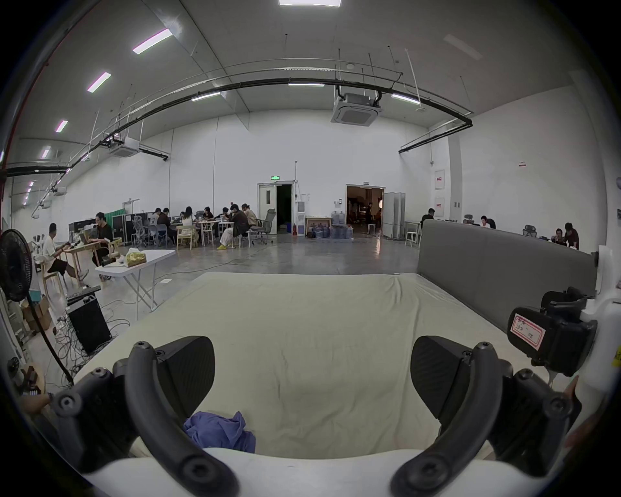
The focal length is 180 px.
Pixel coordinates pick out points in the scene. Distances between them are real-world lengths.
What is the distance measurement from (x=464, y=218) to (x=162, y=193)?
12.493 meters

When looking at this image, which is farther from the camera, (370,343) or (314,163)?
(314,163)

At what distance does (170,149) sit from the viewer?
20.389 feet

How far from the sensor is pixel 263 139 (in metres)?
6.482

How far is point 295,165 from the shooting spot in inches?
267.13

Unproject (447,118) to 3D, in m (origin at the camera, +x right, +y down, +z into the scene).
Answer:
(5.708, -5.443, 4.987)

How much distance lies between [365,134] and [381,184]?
2.276m

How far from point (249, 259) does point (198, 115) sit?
7102 mm

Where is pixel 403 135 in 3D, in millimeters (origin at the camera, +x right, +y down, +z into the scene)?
(4139, -5087, 6590)

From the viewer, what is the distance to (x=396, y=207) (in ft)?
20.712

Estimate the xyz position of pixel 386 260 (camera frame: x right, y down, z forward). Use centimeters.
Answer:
(174.3, 25.8, 399.1)

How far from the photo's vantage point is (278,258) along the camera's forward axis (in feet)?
13.320

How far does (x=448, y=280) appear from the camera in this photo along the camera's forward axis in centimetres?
109.6

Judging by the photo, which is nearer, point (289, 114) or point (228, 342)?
point (228, 342)

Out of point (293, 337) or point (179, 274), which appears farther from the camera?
point (179, 274)

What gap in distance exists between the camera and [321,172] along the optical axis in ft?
22.590

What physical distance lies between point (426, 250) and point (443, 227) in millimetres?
289

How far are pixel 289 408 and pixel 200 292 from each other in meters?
1.032

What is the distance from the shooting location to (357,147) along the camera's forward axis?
22.012 ft

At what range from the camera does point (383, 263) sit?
3759 mm

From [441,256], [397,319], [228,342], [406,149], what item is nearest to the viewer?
[228,342]

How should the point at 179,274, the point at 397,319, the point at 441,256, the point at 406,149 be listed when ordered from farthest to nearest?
the point at 406,149
the point at 179,274
the point at 441,256
the point at 397,319

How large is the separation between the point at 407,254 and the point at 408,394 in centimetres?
471.4
